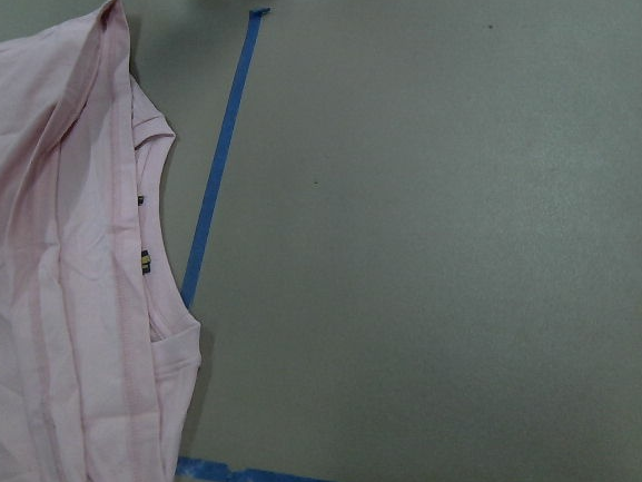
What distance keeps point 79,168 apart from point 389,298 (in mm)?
258

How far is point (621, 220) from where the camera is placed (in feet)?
1.009

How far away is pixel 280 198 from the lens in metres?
0.353

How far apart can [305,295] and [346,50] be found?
19.9 centimetres

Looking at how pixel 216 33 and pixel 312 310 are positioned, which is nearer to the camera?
pixel 312 310

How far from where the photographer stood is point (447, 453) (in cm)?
27.2

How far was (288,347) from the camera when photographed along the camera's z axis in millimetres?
309

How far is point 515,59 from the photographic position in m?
0.367

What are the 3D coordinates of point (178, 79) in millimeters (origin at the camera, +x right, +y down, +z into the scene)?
(-116, -131, 414)

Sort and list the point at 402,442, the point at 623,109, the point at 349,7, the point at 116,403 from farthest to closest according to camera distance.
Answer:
the point at 349,7 → the point at 623,109 → the point at 116,403 → the point at 402,442

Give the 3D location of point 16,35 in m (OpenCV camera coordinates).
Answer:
(-0.285, -0.193, 0.472)

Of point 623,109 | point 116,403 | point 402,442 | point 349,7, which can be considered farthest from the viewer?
point 349,7

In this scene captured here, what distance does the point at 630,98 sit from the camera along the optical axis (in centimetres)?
34.0

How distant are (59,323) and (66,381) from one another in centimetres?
4.0

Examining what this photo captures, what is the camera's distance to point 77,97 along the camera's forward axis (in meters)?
0.424

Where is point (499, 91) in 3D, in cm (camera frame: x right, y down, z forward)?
(12.4, -10.4, 35.9)

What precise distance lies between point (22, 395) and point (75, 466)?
0.205ft

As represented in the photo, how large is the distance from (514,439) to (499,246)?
0.357 ft

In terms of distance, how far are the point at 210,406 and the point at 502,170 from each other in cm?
23.3

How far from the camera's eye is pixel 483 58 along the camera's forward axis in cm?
37.2

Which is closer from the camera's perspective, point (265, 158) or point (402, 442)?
point (402, 442)

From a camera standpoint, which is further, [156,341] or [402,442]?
[156,341]

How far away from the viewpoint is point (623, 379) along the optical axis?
0.273m
